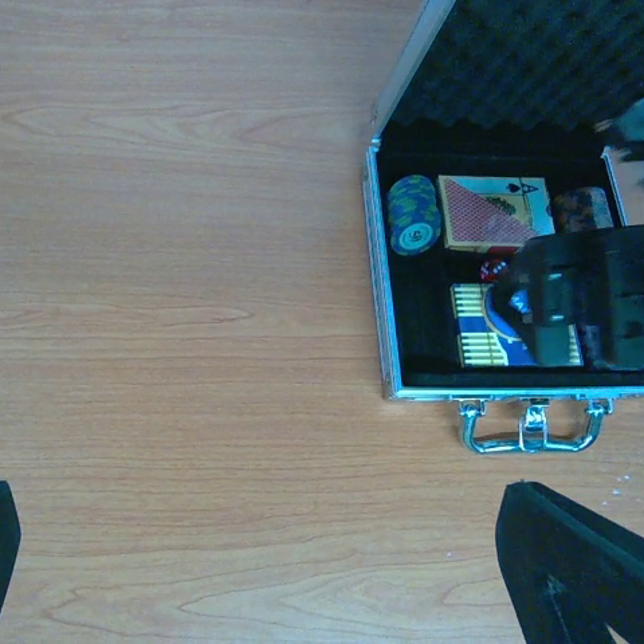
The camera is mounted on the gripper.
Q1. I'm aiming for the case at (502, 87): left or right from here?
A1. Right.

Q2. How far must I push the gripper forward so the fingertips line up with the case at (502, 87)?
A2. 34.2 cm.

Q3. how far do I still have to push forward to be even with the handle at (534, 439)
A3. 24.0 cm.

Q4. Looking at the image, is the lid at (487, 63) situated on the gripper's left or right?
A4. Right.

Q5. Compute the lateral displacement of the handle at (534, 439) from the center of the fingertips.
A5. 20.3 cm right.

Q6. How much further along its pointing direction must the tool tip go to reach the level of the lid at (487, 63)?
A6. 32.2 cm.

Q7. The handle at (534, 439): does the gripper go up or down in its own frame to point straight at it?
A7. Down.

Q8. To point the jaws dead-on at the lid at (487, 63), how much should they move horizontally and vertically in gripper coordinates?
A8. 15.5 cm right, then 8.4 cm up.

